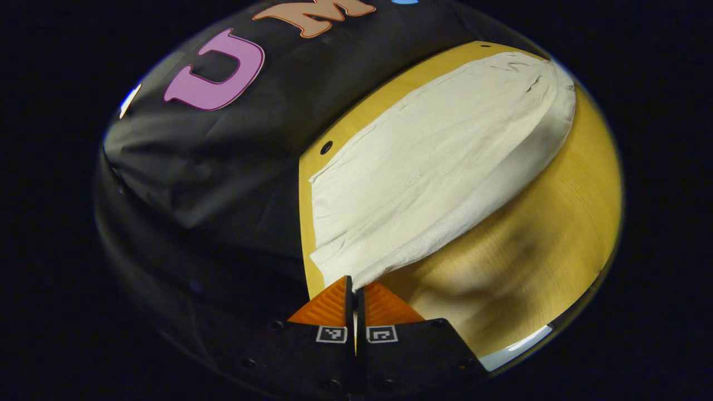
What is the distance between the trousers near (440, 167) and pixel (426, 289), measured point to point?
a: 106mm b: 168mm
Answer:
b
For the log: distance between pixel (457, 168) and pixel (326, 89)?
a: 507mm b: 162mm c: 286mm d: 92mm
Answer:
a
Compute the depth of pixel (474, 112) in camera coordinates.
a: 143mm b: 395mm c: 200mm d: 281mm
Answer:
c
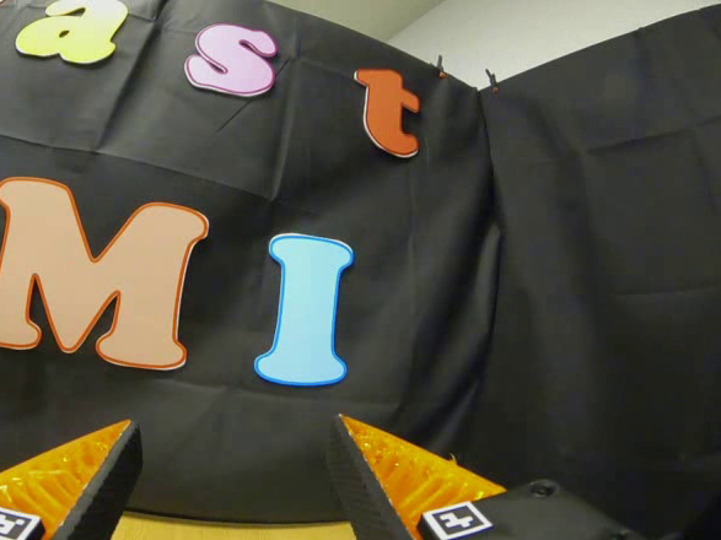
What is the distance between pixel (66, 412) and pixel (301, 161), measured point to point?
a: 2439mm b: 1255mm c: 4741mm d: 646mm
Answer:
d
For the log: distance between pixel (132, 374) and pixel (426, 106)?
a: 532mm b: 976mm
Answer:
b
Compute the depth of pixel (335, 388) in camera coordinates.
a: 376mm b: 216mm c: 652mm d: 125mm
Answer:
c
